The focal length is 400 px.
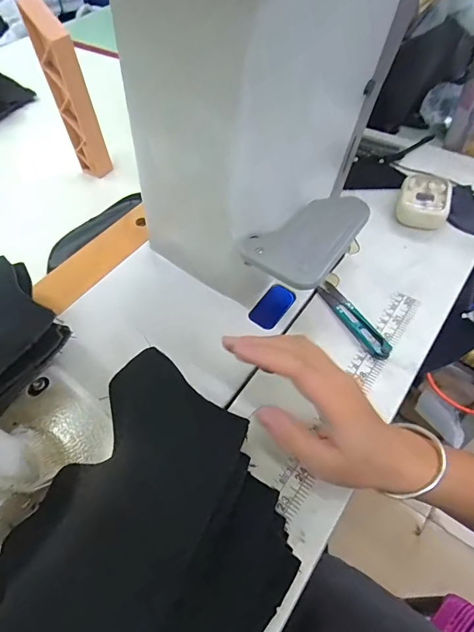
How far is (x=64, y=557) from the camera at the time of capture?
228mm

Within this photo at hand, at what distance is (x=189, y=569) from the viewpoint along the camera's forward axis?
238mm

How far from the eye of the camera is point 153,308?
0.378 metres

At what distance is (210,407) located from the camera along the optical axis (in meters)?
0.276

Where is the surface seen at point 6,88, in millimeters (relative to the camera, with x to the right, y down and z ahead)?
(-429, -423, 742)

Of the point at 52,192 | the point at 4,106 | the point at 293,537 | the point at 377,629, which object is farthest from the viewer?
the point at 4,106

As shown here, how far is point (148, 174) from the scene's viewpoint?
0.331 metres

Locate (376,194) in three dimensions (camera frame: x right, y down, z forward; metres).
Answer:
(0.164, -0.143, 0.469)

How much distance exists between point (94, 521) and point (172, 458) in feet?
0.190

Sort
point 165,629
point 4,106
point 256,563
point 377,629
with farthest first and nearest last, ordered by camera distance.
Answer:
point 4,106 → point 377,629 → point 256,563 → point 165,629

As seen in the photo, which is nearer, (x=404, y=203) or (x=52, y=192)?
(x=404, y=203)

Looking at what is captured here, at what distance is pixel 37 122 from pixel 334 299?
63.4cm

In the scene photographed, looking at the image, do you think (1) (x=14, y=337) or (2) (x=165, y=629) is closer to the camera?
(2) (x=165, y=629)

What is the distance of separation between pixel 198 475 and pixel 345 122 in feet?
1.023

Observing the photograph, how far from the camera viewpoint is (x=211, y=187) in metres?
0.303

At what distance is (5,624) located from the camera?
0.200 meters

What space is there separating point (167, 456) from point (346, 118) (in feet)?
1.021

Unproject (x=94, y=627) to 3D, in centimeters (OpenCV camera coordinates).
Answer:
(-7.6, 16.6, 21.3)

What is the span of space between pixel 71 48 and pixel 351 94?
0.316 metres

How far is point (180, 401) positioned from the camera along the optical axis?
280 mm

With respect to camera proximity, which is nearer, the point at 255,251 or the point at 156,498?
the point at 156,498

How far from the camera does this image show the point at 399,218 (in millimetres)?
455

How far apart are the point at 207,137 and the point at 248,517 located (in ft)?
0.827
